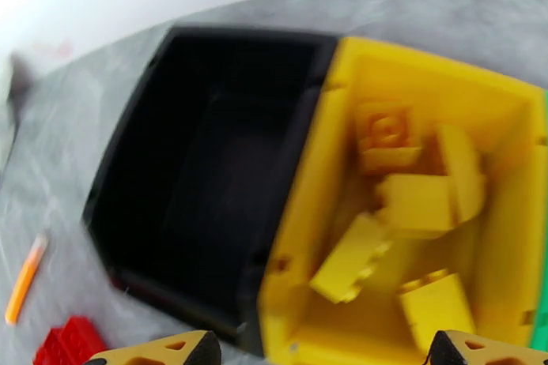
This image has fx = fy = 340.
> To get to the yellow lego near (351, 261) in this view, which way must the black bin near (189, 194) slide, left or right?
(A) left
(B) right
(B) right
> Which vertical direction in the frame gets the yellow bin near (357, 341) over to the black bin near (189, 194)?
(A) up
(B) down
(A) up
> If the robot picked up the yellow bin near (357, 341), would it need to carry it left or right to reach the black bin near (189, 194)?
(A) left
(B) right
(A) left
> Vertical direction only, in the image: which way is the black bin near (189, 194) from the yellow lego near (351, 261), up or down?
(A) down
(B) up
(B) up
